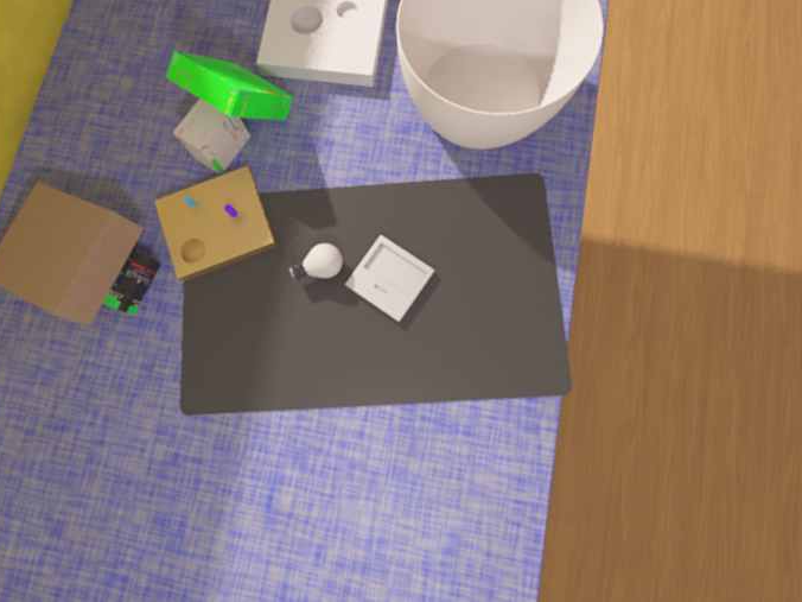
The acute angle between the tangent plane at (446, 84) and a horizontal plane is 0°.
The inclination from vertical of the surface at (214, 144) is 1°.
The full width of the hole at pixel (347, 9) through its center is 2.7 cm.
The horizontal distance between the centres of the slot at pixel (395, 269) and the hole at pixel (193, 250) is 23.4 cm.
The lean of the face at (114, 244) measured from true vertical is 15°.
